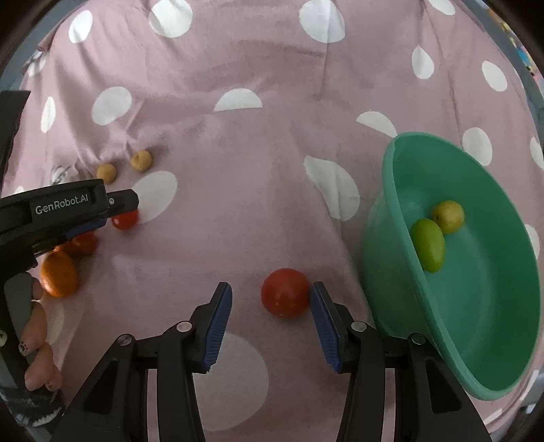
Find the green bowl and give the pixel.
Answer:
[493, 306]

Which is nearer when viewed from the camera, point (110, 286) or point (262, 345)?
point (262, 345)

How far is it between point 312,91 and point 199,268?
275 mm

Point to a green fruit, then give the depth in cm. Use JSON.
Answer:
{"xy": [427, 245], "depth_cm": 13.3}

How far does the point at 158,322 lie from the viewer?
0.434ft

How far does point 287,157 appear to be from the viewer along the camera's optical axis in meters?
0.170

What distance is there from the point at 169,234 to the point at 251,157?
10.9 centimetres

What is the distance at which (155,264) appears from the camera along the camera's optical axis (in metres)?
0.156

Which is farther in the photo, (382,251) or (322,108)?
(322,108)

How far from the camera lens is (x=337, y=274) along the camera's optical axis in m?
0.119

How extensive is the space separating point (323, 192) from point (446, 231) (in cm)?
13.5

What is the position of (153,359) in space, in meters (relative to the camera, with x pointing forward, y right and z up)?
(0.060, -0.045, -0.048)

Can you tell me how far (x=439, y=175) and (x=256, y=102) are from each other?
9.79 inches

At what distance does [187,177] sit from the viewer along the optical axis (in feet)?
0.668

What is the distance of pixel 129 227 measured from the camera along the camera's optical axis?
168mm

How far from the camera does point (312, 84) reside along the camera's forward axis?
0.240m

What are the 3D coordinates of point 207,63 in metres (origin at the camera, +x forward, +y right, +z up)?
(0.202, -0.085, 0.227)

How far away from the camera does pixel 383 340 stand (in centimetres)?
7.0

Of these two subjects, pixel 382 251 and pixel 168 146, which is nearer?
pixel 382 251
